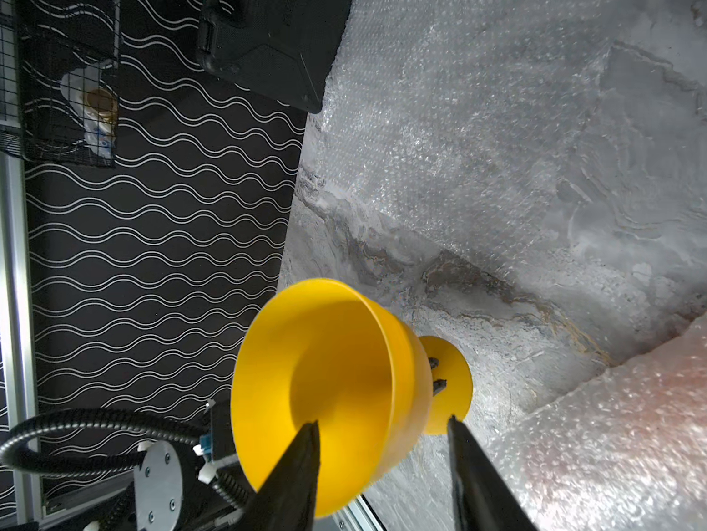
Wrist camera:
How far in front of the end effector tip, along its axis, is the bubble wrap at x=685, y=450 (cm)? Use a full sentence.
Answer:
The forward distance from the fingertips along the gripper's pointing direction to the bubble wrap at x=685, y=450 is 6.1 centimeters.
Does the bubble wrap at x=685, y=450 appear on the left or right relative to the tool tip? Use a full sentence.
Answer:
To bring the tool in line with the bubble wrap at x=685, y=450, nudge it right.
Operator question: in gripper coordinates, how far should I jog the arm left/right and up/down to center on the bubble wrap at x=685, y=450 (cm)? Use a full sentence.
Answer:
The alignment correction needed for the bubble wrap at x=685, y=450 in the gripper's frame is 18.2 centimeters right and 8.9 centimeters down.
